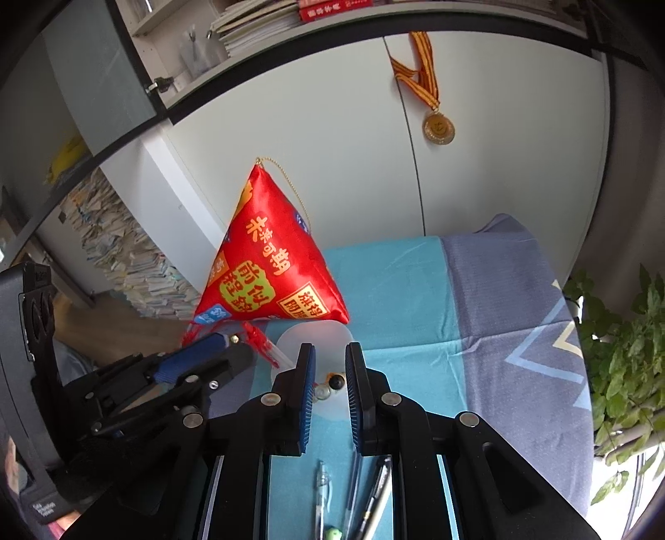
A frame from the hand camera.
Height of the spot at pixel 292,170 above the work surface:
7.7 centimeters
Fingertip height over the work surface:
14.6 centimeters
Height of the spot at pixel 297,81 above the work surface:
25.7 centimeters
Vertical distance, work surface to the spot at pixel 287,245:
10.9 centimeters
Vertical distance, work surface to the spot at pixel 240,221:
14.8 centimeters
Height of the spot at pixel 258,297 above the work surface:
7.8 centimeters
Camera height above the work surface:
26.1 centimeters
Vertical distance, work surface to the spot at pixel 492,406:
0.0 centimeters
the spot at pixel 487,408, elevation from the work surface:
0.0 centimeters
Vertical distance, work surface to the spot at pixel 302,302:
5.2 centimeters
